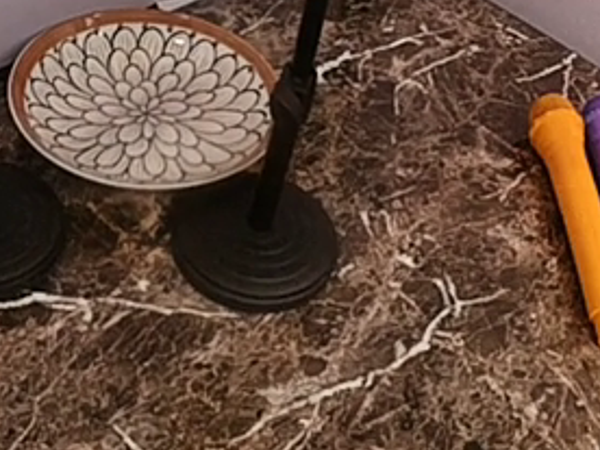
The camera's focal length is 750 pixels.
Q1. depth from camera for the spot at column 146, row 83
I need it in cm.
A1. 57.7 centimeters.

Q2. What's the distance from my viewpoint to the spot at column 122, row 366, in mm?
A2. 423 millimeters.

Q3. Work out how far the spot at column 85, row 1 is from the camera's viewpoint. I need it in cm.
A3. 61.8 centimeters.

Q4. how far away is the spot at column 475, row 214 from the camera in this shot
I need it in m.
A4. 0.570 meters.

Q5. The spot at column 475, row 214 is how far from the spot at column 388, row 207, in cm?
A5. 7.2 centimeters.

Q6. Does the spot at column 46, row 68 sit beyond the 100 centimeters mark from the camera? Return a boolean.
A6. False

